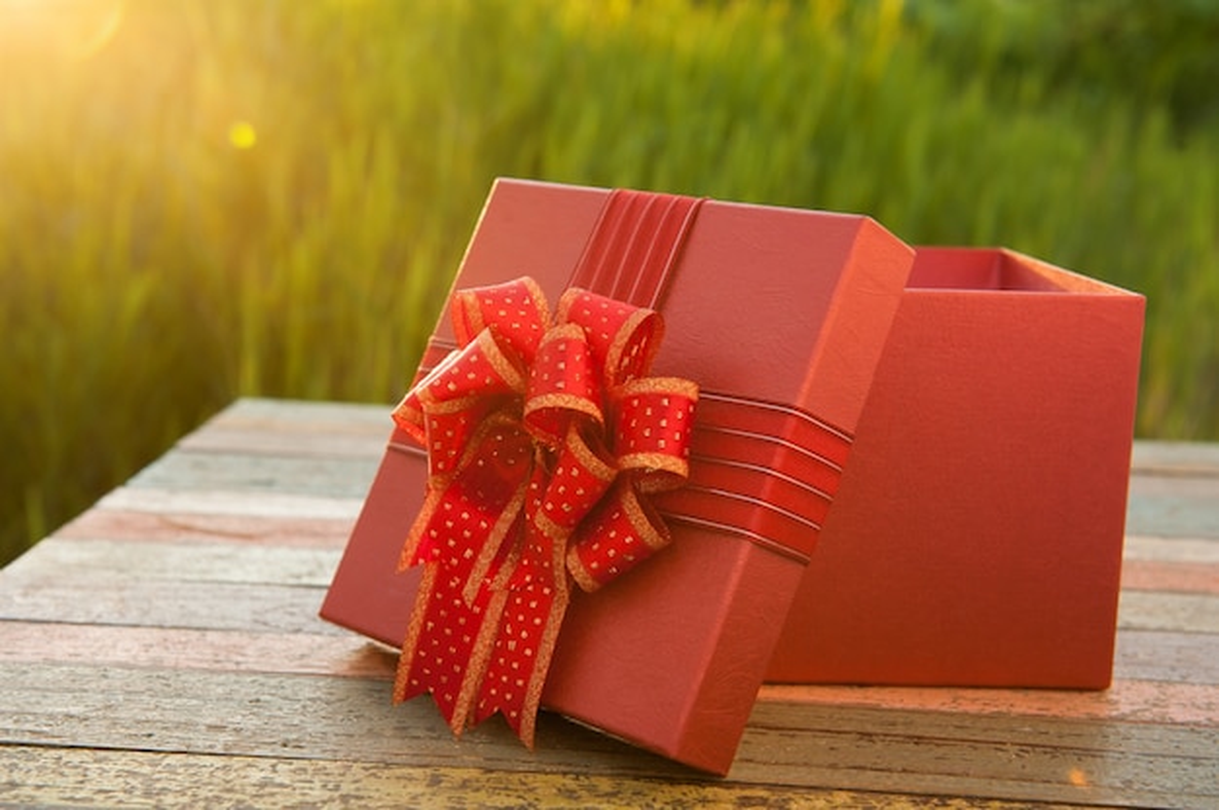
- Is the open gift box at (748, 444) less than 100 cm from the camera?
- Yes
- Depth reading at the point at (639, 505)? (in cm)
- 79.3 cm
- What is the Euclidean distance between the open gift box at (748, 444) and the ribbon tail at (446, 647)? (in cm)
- 13.5 cm
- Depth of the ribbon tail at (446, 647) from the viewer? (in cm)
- 83.5 cm
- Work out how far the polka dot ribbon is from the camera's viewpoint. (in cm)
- 81.9 cm
